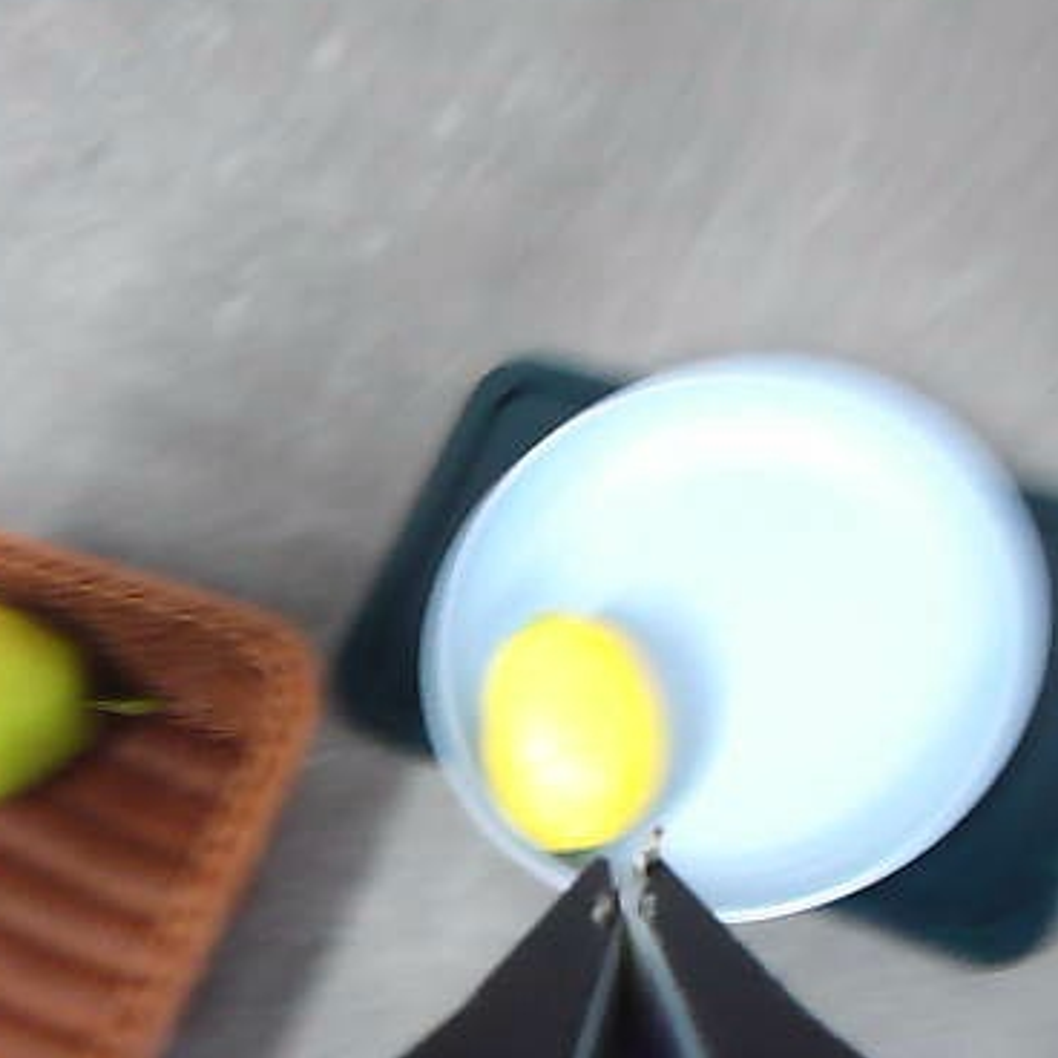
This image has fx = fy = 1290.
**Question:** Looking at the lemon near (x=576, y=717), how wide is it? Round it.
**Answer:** about 6 cm

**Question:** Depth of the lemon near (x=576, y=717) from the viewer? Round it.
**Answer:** about 39 cm

